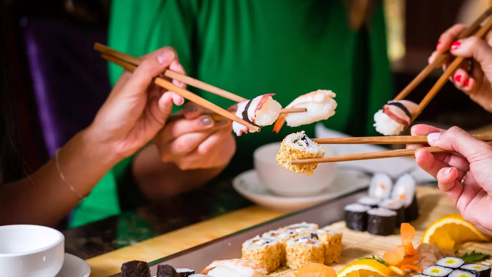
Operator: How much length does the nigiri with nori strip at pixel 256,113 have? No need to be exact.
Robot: 0.05 m.
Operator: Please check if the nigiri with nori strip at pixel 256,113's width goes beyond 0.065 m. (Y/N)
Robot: N.
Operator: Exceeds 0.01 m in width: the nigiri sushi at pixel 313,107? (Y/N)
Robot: Y.
